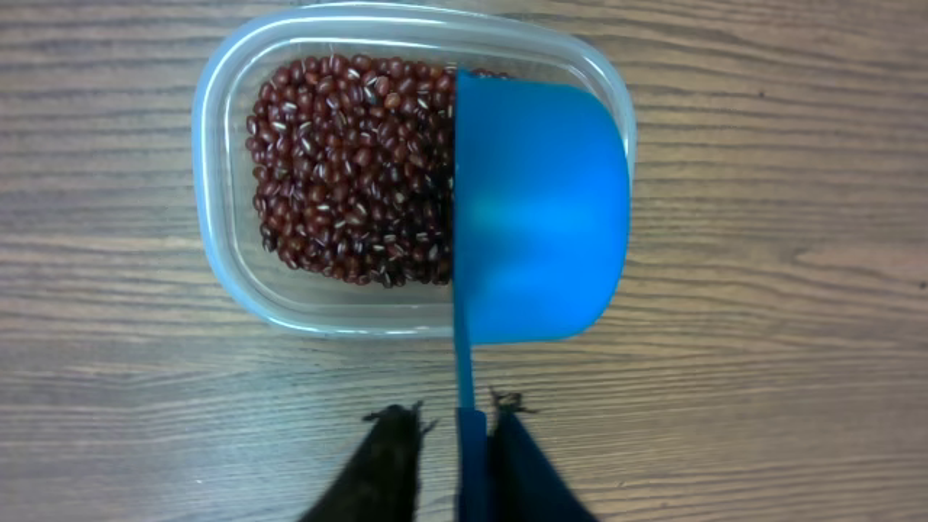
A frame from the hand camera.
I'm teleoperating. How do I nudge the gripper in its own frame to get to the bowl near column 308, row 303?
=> 6.0 cm left, 2.1 cm down, 8.7 cm forward
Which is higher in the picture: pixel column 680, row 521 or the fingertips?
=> the fingertips
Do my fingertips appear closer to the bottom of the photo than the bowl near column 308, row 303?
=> yes
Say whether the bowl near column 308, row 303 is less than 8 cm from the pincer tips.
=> no
